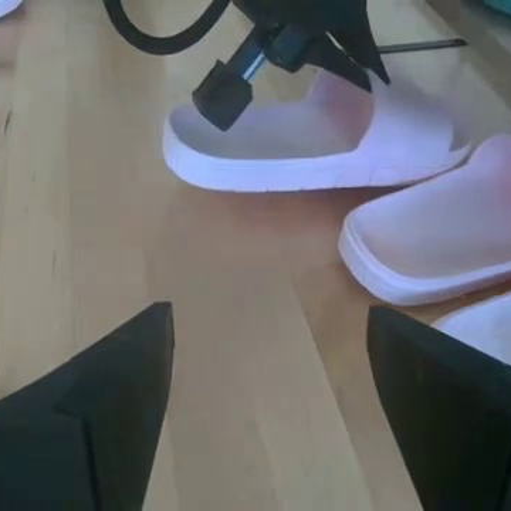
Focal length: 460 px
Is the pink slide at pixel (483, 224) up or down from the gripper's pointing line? down
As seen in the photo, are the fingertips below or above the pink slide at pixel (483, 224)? below
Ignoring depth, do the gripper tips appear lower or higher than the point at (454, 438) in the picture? higher
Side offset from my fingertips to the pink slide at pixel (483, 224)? right: 16.3 centimetres
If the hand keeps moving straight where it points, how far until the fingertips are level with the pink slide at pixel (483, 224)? 20.9 centimetres
